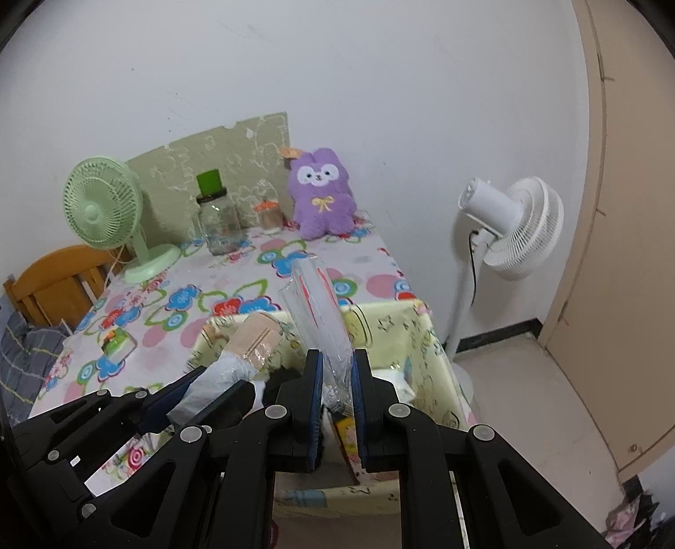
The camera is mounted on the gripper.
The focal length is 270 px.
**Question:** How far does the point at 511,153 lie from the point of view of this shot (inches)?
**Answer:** 26.0 in

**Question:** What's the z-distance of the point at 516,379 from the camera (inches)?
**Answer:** 37.6 in

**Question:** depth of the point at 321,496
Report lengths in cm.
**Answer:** 10.2 cm

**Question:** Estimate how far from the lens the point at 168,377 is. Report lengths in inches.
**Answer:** 11.6 in

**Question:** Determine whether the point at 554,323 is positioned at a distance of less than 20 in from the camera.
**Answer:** no

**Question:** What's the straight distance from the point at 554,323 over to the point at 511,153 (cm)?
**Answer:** 81.6 cm

